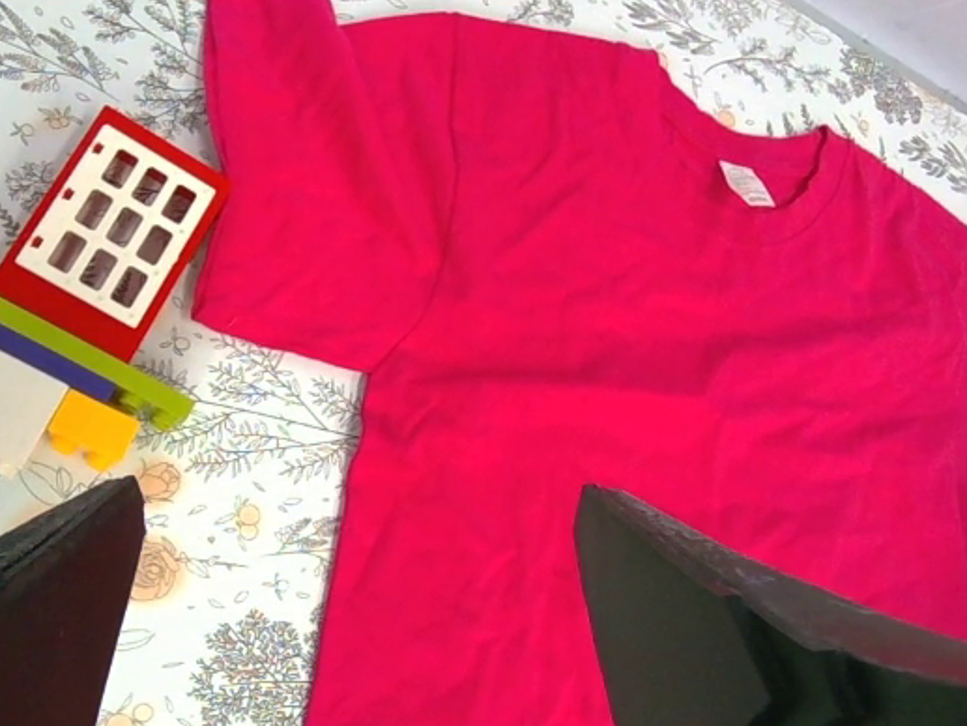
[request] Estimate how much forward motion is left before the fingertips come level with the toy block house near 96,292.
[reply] 16.7 cm
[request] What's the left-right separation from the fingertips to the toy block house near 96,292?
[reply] 11.1 cm left
